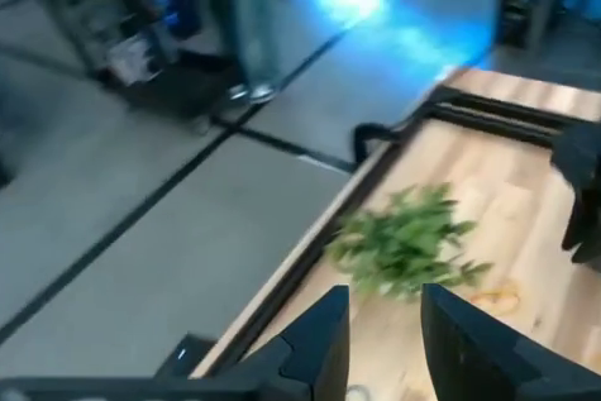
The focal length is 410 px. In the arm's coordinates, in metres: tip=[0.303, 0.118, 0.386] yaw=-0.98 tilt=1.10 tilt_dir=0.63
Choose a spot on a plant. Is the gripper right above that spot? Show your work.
Plant: pixel (387, 248)
Where the gripper would land: below the picture
Offset right in the picture ≈ 0.009 m
Offset up in the picture ≈ 0.227 m
Picture right, in the arm's axes = (cos(yaw), sin(yaw)) = (cos(-0.98), sin(-0.98)) = (0.557, -0.830)
Picture up, in the arm's axes = (-sin(yaw), cos(yaw)) = (0.830, 0.557)
Move = offset right · picture right + offset up · picture up = 0.009 · (0.557, -0.830) + 0.227 · (0.830, 0.557) = (0.193, 0.119) m
Target = tip + move = (0.303, 0.118) + (0.193, 0.119) = (0.496, 0.237) m
Distance to move = √(0.193² + 0.119²) = 0.227 m
Lined up (within 0.02 m)? 0.227 ≥ 0.02, so no
